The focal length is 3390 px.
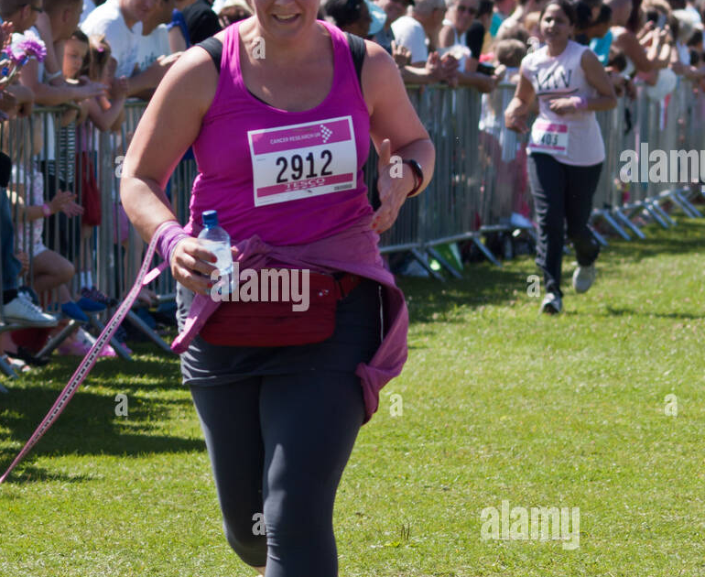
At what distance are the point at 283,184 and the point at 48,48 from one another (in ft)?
39.2

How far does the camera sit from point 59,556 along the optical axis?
40.7 ft

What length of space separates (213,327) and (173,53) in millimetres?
14488

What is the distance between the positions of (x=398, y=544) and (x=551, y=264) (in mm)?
12497

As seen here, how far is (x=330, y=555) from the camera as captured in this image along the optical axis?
8.50m

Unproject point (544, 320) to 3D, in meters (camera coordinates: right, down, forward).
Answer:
(1.39, 0.23, 24.63)

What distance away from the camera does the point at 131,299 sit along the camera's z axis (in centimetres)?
910

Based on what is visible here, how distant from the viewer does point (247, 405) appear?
8.71m

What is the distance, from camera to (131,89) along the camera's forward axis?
71.7 ft

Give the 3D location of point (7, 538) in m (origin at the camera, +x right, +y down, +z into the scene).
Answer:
(-1.31, 0.95, 12.88)

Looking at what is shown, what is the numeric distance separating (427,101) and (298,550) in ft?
66.5

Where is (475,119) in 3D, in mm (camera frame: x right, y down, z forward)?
(1118, -1535, 30848)

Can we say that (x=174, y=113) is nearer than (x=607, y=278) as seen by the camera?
Yes

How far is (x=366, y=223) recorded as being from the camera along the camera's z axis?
8.80 m

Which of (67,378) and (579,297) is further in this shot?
(579,297)

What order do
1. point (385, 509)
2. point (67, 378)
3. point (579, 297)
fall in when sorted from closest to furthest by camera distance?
point (385, 509)
point (67, 378)
point (579, 297)

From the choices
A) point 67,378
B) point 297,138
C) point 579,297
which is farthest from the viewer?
point 579,297

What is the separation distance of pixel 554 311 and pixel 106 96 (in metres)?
5.34

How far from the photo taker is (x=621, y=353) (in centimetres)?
2192

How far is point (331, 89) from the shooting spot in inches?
341

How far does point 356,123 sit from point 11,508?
5439mm

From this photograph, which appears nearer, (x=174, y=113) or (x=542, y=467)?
(x=174, y=113)

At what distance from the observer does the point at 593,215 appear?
118 feet
